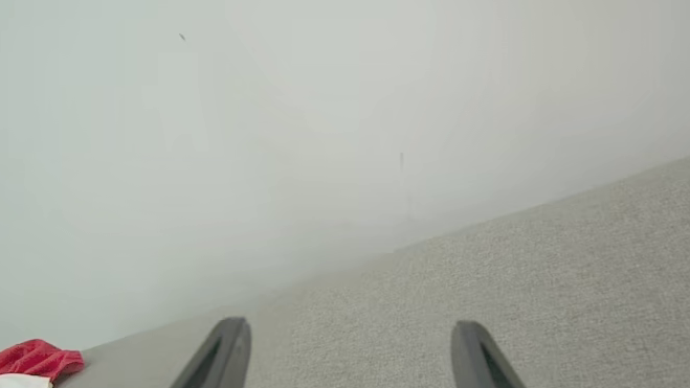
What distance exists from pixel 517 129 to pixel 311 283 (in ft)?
1.050

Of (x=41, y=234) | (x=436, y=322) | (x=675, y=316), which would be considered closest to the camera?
(x=675, y=316)

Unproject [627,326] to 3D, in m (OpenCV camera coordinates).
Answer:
(0.150, 0.070, 0.263)

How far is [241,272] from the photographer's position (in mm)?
820

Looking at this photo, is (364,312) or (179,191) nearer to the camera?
(364,312)

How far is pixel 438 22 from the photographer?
584mm

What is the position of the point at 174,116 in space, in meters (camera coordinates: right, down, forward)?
(-0.225, -0.100, 0.705)

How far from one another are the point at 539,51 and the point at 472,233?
26.2 centimetres

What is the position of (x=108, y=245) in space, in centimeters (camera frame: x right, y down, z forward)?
(-38.6, 8.5, 84.7)

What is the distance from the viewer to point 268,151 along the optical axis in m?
0.703

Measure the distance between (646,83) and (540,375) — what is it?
0.443 meters

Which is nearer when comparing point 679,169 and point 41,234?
point 679,169

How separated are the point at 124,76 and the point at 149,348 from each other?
364 mm

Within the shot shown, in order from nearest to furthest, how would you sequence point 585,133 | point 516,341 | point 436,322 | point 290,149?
point 516,341 < point 436,322 < point 585,133 < point 290,149

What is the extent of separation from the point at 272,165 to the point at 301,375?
402mm

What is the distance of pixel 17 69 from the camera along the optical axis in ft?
2.360

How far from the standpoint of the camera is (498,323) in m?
0.306

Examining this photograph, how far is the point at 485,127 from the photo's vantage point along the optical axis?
63.2 centimetres

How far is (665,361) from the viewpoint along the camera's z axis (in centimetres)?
23.5

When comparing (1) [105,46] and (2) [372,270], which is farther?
(1) [105,46]

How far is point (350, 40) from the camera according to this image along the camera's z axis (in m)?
0.612

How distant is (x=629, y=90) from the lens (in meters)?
0.580

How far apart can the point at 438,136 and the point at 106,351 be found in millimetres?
464
